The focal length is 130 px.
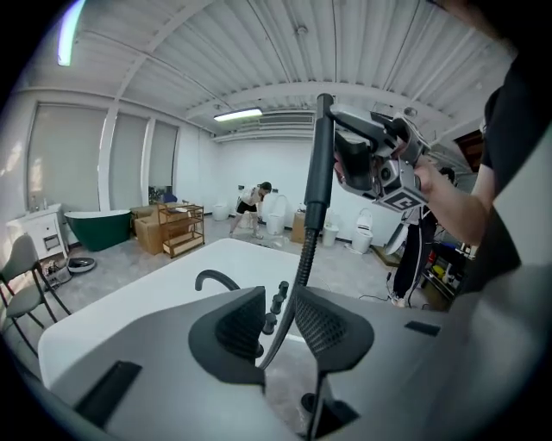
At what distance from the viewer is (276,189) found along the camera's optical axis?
3.678m

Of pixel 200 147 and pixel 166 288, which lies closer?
pixel 166 288

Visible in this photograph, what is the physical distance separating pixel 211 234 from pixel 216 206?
1.212 meters

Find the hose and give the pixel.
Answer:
(307, 240)

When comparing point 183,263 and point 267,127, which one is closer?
point 183,263

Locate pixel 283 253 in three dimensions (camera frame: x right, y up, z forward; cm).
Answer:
(3.7, -28.0, 112.0)

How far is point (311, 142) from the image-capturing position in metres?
3.150

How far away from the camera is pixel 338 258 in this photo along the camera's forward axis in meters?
2.385

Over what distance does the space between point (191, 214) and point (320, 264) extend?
2465mm

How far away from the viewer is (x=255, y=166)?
12.284ft

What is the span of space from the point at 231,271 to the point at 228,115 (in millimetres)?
3052

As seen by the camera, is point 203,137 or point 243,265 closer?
point 243,265

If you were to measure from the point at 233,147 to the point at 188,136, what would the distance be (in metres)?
1.435

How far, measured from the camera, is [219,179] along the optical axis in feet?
13.753

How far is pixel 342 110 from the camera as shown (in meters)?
0.125

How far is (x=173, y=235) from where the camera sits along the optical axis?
1864mm

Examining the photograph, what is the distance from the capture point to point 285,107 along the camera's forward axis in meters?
2.299

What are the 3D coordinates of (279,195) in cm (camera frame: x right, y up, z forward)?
(2.4, 75.1, 363.7)
